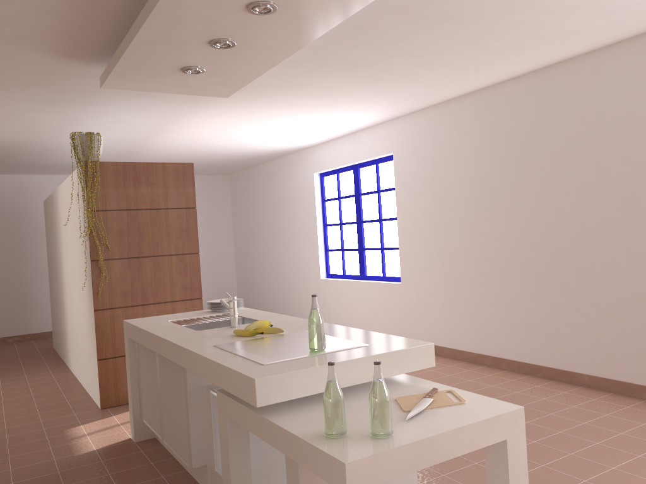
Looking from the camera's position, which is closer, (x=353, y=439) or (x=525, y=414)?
(x=353, y=439)

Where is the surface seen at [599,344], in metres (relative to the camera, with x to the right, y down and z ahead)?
(2.05, 0.76, 4.17)

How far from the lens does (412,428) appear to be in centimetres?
178

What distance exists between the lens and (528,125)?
15.0ft

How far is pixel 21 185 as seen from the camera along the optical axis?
841 centimetres

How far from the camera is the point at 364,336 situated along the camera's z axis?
259 cm

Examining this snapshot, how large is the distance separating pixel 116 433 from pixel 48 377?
7.74ft

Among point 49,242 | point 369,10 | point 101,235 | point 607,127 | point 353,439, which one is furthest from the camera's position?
point 49,242

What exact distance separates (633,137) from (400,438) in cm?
317

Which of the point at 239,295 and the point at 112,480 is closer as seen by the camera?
the point at 112,480

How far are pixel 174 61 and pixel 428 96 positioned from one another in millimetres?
2619

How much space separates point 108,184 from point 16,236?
4.75 meters

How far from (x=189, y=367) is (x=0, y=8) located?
1.99 meters

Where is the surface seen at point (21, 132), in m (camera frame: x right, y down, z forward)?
(-2.99, -1.09, 5.55)

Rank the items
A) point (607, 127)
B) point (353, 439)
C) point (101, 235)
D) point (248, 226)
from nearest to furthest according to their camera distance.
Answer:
point (353, 439) → point (607, 127) → point (101, 235) → point (248, 226)

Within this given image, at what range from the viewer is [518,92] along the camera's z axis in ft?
15.2

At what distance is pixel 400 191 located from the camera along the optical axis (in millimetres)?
6035

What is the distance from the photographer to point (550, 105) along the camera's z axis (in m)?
4.40

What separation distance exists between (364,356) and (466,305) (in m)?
3.35

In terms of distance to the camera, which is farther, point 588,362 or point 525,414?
point 588,362

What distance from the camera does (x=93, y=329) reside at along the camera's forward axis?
181 inches

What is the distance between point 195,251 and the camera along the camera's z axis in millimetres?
4929

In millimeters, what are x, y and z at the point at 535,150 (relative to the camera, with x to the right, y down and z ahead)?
(1726, -744, 4536)
